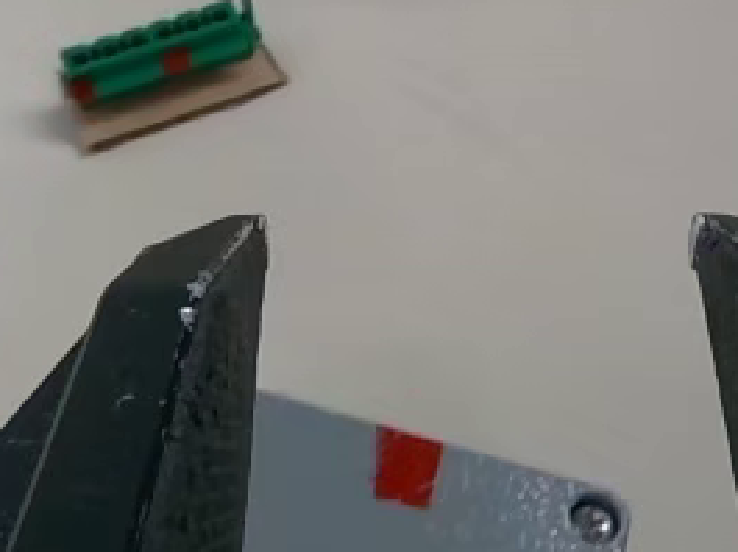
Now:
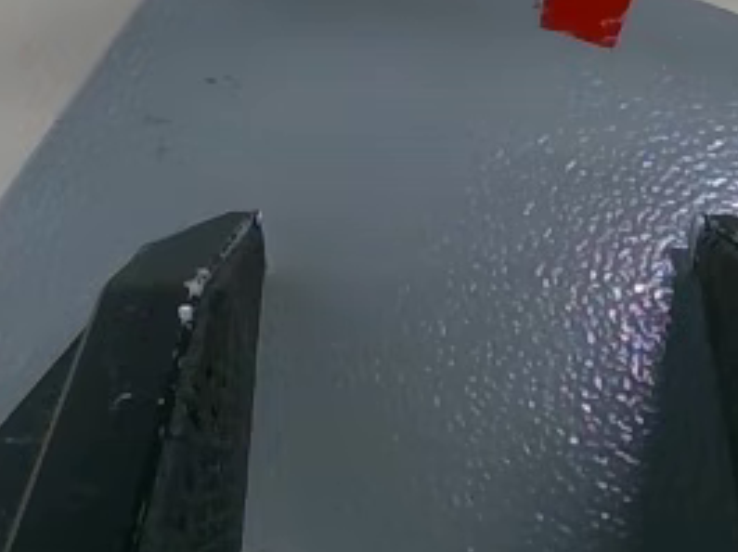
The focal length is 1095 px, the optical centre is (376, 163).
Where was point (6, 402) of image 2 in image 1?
on the gripper
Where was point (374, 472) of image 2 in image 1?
out of view
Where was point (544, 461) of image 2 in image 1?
out of view
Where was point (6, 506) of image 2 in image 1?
on the gripper
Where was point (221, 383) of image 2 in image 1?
on the gripper
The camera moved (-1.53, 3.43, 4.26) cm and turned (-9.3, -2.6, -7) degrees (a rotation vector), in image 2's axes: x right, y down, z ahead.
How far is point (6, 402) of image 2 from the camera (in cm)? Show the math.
In image 1: it moves with the camera, so can't triangulate
Depth ≈ 9.4 cm
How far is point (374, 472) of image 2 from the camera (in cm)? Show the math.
In image 1: out of view, so can't triangulate
Depth ≈ 9.1 cm
